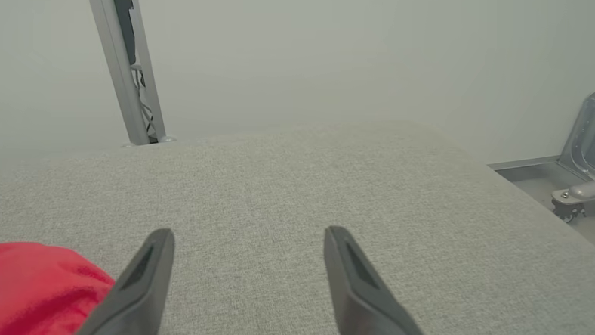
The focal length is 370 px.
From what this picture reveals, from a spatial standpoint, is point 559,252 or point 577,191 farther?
point 577,191

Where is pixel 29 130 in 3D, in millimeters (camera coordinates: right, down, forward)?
(-482, -70, 621)

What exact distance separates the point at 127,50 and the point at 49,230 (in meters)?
0.454

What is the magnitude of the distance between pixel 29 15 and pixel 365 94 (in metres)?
0.601

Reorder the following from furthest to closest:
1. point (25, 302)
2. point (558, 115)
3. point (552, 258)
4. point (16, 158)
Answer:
point (558, 115) → point (16, 158) → point (552, 258) → point (25, 302)

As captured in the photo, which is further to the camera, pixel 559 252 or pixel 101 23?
pixel 101 23

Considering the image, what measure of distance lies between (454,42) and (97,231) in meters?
0.739

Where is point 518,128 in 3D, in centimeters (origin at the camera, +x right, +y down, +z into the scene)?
(49.5, -8.5, 92.9)

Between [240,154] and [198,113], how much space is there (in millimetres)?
357

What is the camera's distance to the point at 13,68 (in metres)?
0.570

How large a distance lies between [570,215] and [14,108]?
1.116m

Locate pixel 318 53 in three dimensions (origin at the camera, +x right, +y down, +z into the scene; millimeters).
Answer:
(34, -205, 715)

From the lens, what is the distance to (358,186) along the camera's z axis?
0.334 metres

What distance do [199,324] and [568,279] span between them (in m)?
0.234

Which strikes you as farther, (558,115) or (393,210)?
(558,115)

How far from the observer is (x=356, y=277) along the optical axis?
0.288 feet

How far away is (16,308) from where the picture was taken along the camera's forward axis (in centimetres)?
13.0

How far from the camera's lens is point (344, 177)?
1.141 feet

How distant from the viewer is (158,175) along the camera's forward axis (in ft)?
1.124

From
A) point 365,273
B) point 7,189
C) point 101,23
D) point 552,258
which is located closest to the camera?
point 365,273

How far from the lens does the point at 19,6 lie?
53.7cm

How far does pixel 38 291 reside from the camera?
0.456 feet

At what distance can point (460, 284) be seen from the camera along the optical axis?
0.241 m
